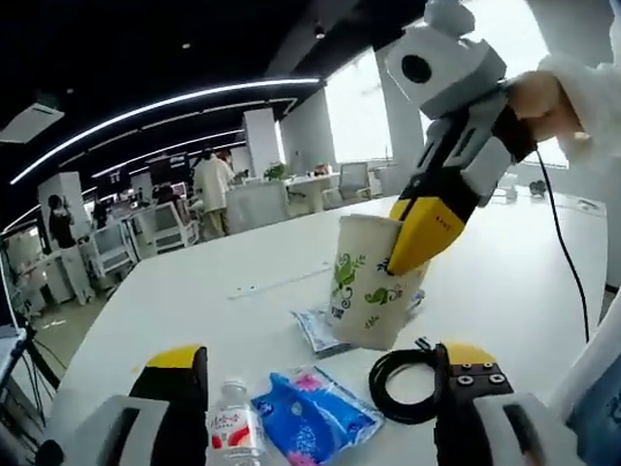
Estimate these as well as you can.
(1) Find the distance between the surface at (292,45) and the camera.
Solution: 277.6 centimeters.
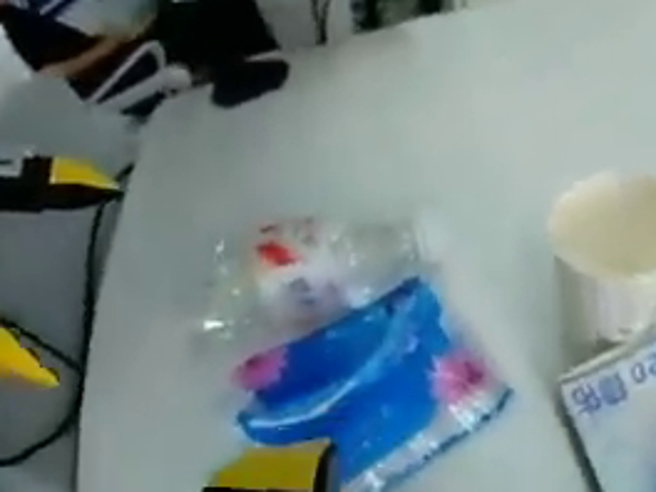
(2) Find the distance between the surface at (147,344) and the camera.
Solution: 37.3 centimeters.
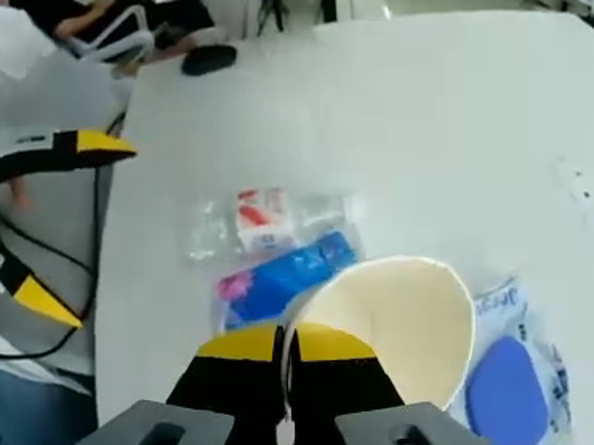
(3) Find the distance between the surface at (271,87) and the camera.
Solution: 48.4 centimeters.
